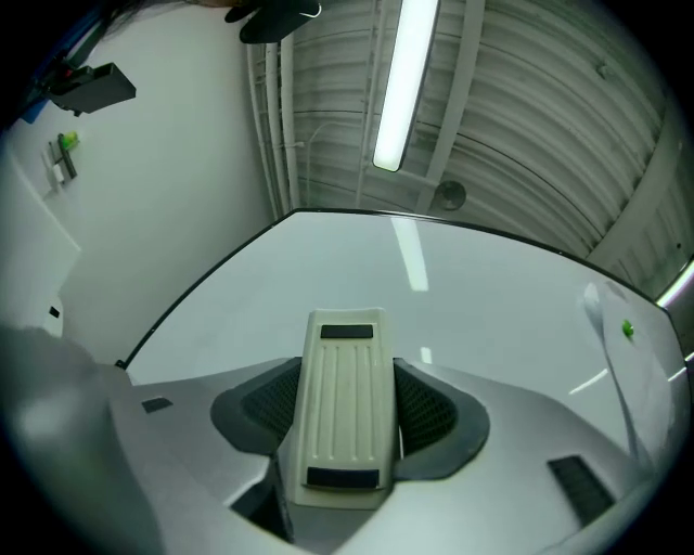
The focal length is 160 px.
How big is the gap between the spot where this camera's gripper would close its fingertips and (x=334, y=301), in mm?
85

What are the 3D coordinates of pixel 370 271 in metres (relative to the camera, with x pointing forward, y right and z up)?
(0.216, 0.030, 0.007)

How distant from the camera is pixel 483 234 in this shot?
0.24 m

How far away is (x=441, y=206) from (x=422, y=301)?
1094 millimetres

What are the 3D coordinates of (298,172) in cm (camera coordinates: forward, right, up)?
(163.5, -55.1, 117.5)

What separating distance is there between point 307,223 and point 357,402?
367 mm

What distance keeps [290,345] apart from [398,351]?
0.343 ft

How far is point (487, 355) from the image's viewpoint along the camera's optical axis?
112 millimetres

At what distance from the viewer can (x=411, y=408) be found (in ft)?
0.21

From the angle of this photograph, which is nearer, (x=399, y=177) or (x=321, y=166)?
(x=399, y=177)

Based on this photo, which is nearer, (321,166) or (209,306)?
(209,306)

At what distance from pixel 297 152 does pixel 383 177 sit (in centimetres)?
93.4

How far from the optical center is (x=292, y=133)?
1126mm

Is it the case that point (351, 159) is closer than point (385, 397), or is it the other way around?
point (385, 397)

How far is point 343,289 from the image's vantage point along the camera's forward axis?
20.0cm

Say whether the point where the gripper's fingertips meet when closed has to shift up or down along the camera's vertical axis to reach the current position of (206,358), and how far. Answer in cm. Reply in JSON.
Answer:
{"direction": "down", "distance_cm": 4.4}

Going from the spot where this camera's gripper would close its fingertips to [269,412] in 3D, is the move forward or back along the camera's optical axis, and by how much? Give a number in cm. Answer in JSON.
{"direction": "back", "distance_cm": 5.0}

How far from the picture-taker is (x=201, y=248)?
1315mm

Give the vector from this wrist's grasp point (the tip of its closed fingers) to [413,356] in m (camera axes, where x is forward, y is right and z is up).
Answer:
(0.022, 0.064, -0.015)

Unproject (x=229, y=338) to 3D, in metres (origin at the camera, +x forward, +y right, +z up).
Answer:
(0.167, -0.143, -0.075)

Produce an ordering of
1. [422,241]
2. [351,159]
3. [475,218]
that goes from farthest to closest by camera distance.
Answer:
1. [351,159]
2. [475,218]
3. [422,241]

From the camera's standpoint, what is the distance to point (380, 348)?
0.292 feet

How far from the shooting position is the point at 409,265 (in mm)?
214

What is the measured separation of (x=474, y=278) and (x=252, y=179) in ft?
6.90

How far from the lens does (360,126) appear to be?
1103mm

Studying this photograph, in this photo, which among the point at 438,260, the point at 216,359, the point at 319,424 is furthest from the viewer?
the point at 438,260

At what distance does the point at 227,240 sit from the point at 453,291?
2.06 m
